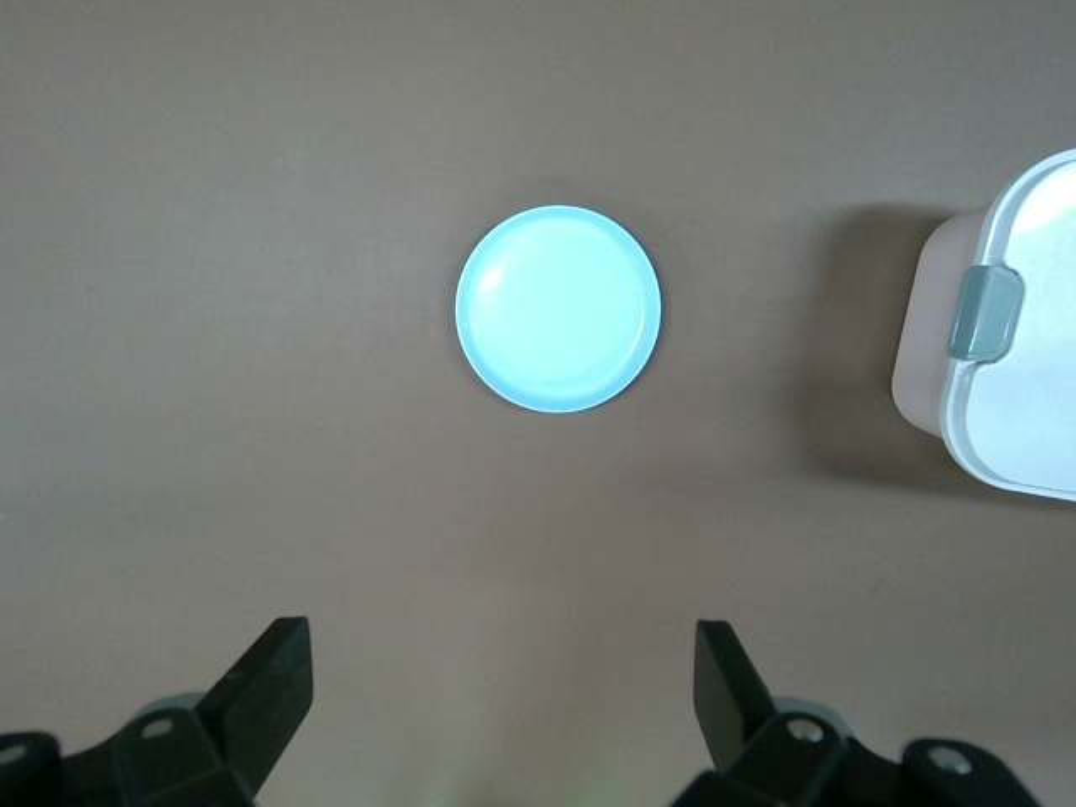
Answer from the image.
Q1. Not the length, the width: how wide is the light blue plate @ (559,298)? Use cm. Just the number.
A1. 18.7

